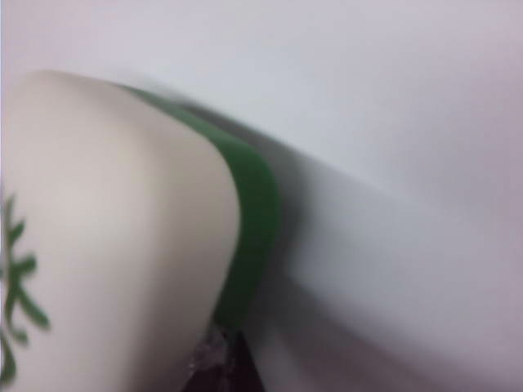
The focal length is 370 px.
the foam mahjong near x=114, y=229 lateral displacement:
23 millimeters left
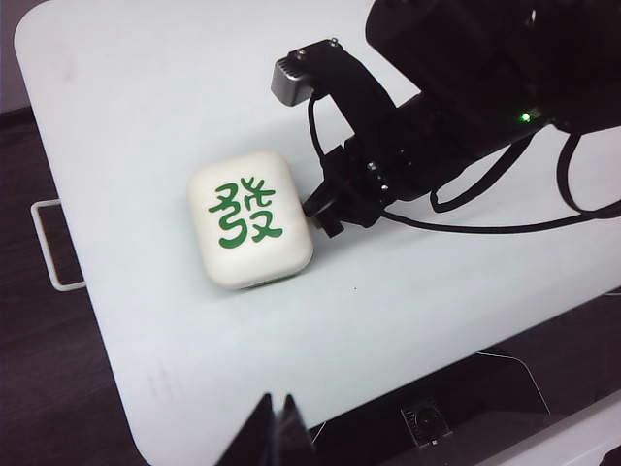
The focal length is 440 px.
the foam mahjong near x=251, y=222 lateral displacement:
45 millimeters left
